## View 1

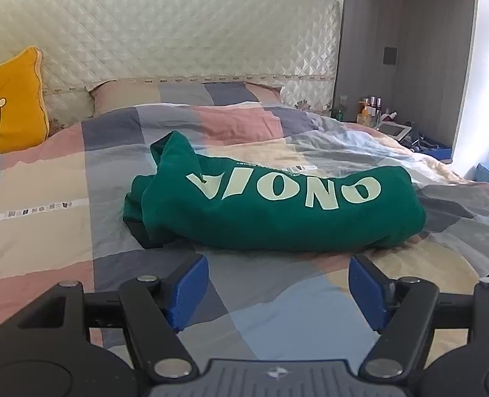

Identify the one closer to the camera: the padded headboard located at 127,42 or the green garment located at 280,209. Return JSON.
{"result": "green garment"}
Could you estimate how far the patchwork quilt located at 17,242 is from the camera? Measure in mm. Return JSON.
{"result_mm": 543}
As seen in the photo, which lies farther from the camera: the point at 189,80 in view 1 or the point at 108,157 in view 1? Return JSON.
{"result": "point at 189,80 in view 1"}
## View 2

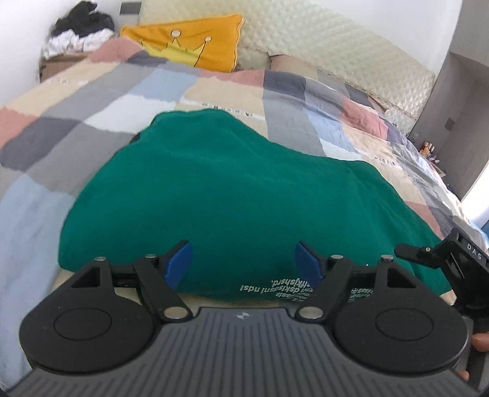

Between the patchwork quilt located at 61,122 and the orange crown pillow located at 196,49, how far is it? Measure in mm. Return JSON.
{"result_mm": 724}
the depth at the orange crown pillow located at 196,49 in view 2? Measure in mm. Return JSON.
{"result_mm": 867}
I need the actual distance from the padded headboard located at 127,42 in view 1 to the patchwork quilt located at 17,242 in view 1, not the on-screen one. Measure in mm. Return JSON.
{"result_mm": 869}
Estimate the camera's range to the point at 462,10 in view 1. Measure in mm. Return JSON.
{"result_mm": 1166}
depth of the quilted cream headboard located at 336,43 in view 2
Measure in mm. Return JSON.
{"result_mm": 956}
